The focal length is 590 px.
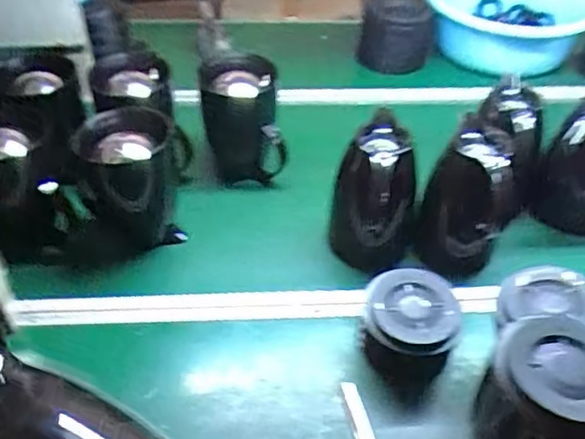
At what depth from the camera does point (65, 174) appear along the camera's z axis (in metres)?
0.886

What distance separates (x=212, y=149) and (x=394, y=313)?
0.537 meters

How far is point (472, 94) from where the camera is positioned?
1.165 meters

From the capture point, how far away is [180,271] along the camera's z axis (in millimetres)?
938

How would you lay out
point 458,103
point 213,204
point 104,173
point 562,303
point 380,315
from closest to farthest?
point 562,303, point 380,315, point 104,173, point 213,204, point 458,103

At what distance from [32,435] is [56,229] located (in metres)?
0.620

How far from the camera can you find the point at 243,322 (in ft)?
2.640

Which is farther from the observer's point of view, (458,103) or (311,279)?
(458,103)

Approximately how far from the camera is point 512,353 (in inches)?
21.36

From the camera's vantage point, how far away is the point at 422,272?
74.6 centimetres

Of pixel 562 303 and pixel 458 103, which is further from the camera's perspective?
pixel 458 103

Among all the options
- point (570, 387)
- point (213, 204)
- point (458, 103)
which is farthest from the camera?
point (458, 103)

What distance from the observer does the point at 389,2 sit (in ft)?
3.946

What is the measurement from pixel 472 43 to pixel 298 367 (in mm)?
762

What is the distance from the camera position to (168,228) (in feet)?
2.977

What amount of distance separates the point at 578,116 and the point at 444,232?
240 millimetres

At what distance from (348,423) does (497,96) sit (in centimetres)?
53.1

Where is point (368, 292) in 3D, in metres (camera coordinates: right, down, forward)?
(0.102, 0.098, 0.794)

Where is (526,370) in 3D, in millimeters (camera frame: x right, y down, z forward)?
(212, 136, 534)

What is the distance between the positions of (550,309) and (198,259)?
539 millimetres

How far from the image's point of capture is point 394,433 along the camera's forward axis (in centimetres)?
70.0

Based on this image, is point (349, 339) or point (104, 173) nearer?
point (349, 339)

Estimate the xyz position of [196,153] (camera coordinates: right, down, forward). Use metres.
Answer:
(-0.173, -0.119, 1.062)
